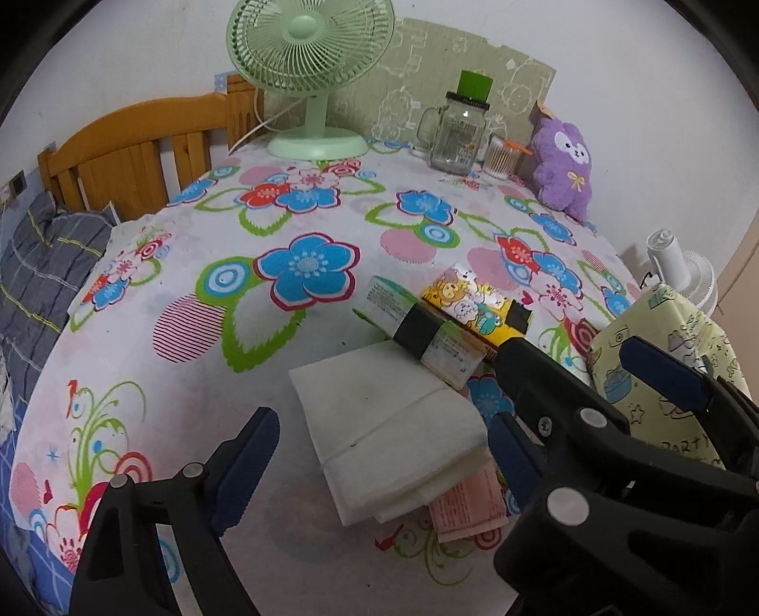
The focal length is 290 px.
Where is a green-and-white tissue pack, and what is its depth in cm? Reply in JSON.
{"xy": [422, 332], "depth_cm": 14.3}
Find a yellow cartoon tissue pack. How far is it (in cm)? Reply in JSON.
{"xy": [475, 303], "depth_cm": 19.1}
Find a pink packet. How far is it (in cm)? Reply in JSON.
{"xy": [467, 514], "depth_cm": 12.1}
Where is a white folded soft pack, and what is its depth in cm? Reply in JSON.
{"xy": [389, 427], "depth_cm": 11.9}
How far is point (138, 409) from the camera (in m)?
0.127
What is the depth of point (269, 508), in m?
0.116
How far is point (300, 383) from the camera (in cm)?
14.4
